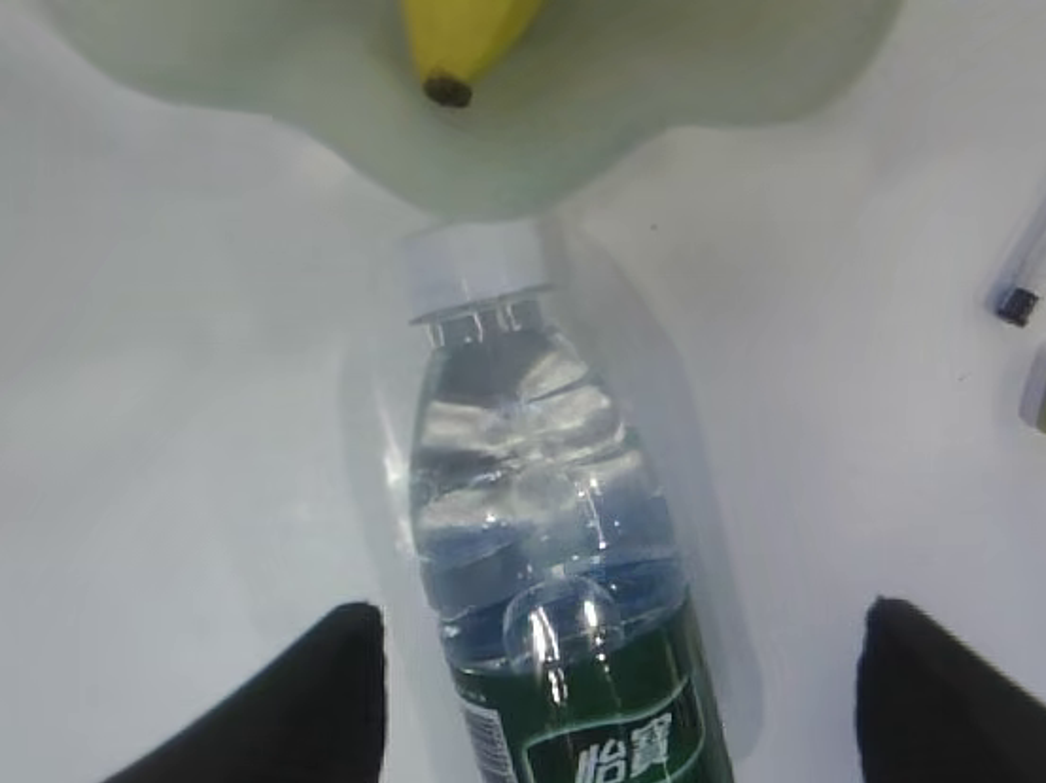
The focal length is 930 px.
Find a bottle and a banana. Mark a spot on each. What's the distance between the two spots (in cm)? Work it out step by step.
Bottle: pixel (557, 587), depth ≈ 19.7 cm
Banana: pixel (460, 38), depth ≈ 19.1 cm
Difference across the image ≈ 11.5 cm
Depth difference = 19.7 - 19.1 = 0.6 cm
Distance = √(difference across the image² + depth difference²) = √(11.5² + 0.6²) = 11.5 cm
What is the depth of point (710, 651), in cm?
26.2
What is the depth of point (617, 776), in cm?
20.2
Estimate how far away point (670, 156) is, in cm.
23.6
